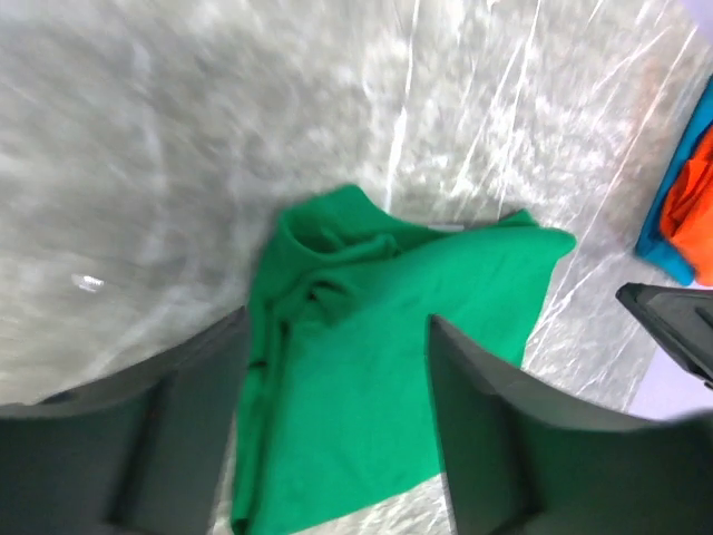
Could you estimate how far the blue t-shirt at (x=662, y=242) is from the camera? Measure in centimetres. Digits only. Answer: 48.0
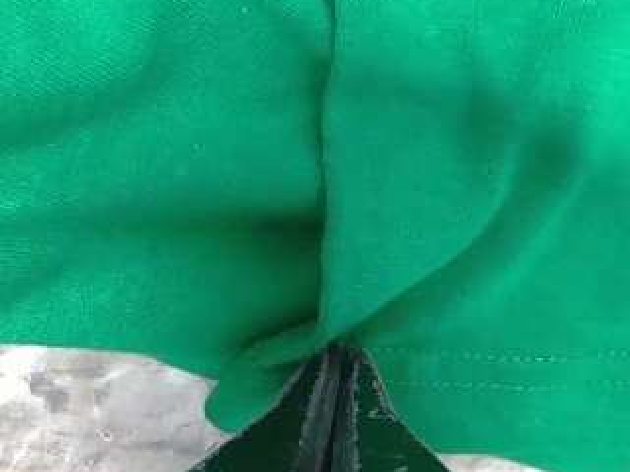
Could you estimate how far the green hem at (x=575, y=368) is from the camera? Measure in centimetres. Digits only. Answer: 16.4
